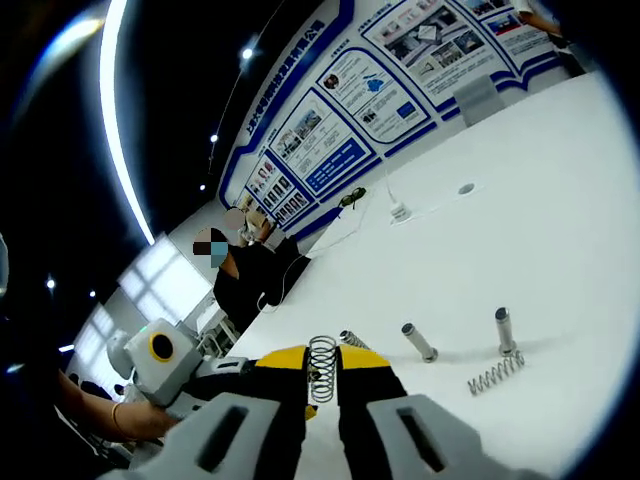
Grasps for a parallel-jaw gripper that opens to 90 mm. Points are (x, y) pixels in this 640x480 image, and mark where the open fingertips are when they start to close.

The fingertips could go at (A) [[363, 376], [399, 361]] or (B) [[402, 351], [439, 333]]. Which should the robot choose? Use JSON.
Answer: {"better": "B", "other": "misses"}

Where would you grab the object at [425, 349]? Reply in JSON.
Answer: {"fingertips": [[407, 356], [434, 332]]}

